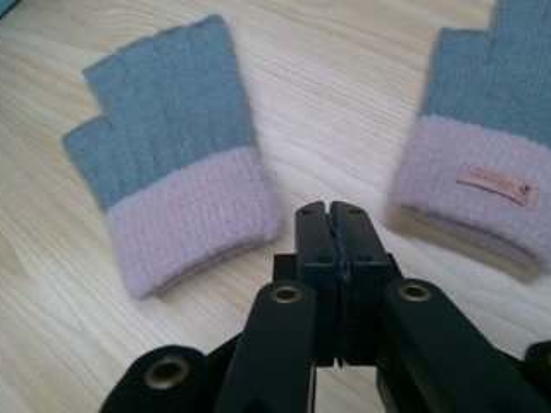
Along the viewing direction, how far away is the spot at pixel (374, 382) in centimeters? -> Approximately 15.8 cm.
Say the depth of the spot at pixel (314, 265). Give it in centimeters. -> Approximately 7.8 cm.
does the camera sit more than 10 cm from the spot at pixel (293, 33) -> Yes.
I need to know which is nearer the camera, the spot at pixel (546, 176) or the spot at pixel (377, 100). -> The spot at pixel (546, 176).
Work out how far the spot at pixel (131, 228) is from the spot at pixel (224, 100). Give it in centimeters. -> Approximately 8.7 cm.
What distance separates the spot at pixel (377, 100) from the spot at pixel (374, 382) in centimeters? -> Approximately 14.4 cm.
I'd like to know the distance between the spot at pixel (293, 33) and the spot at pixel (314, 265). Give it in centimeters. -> Approximately 19.4 cm.
